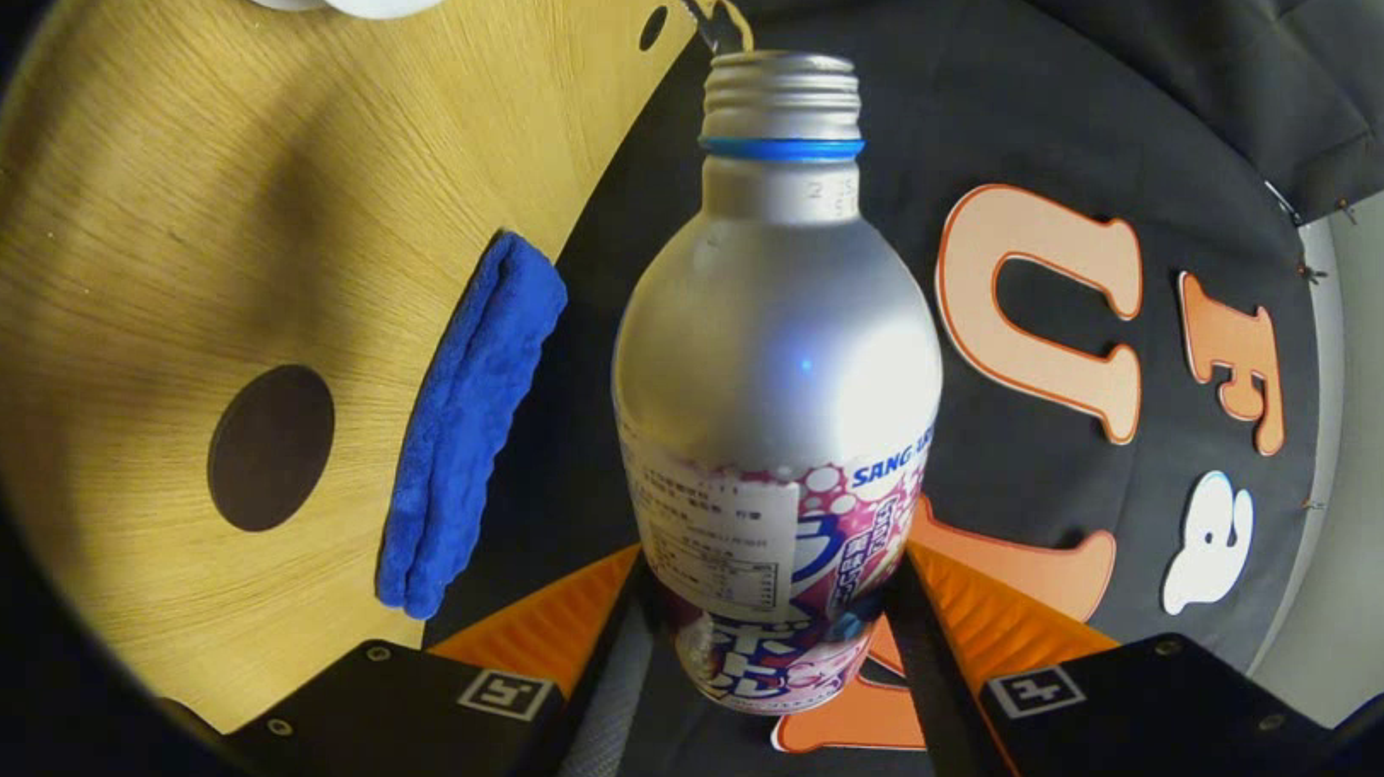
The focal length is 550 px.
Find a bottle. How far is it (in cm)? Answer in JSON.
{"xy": [776, 362], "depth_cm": 7.5}
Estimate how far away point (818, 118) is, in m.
0.077
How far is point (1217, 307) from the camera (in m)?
0.638
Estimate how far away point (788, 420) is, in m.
0.075
